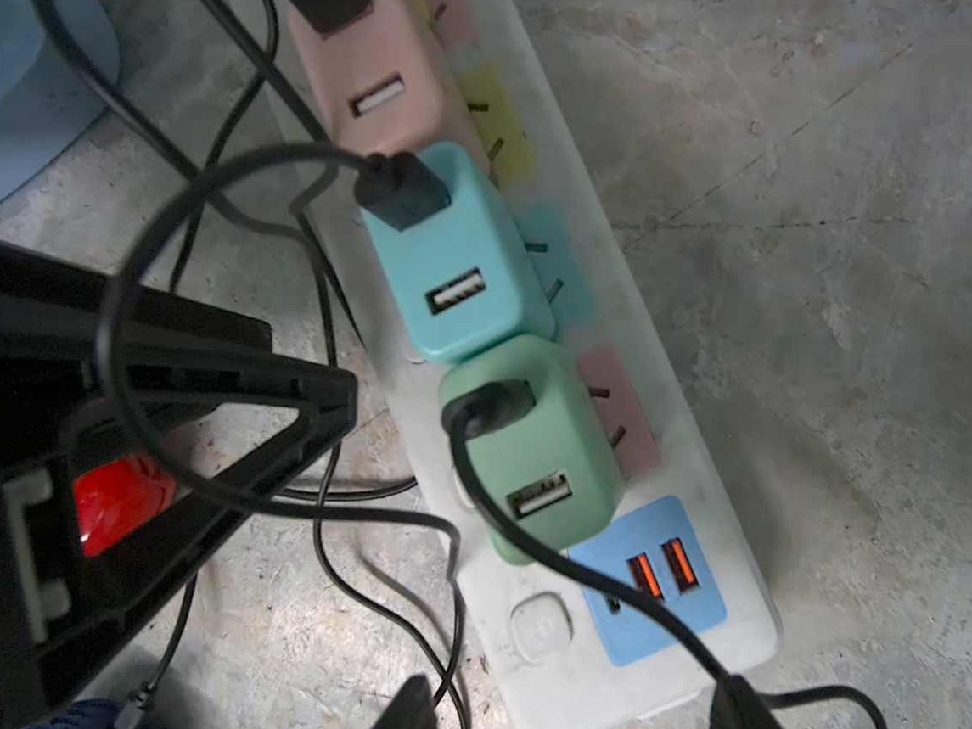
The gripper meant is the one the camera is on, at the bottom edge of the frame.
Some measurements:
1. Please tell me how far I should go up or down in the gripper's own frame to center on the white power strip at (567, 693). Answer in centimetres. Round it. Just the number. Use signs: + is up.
-5
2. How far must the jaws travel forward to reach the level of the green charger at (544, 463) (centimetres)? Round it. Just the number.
3
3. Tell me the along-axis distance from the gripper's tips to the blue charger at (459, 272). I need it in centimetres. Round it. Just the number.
5
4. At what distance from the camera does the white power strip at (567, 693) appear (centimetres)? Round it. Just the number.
16
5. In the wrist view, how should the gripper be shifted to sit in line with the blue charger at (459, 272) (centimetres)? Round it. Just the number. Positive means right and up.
[-2, 5]
